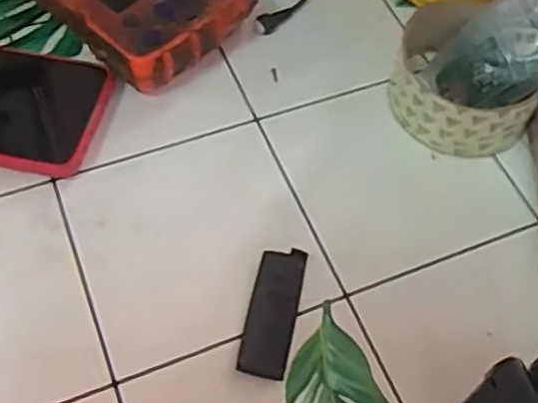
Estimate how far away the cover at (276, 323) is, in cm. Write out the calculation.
Opposite edges: (291, 249), (262, 378)
Real size ≈ 6.6 cm
Apparent size = √((291 - 262)² + (378 - 249)²) = 132 px
Focal length ≈ 700 px
Distance from the camera = focal length · real size / apparent size = 700 · 6.6 / 132 = 35.0 cm
